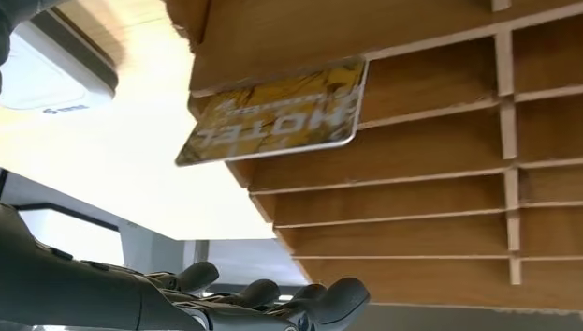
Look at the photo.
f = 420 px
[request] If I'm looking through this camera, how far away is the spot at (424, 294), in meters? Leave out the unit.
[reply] 0.189
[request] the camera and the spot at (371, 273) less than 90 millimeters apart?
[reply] nope
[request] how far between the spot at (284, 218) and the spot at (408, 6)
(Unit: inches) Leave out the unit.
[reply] 4.0
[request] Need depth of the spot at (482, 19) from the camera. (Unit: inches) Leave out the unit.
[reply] 3.9
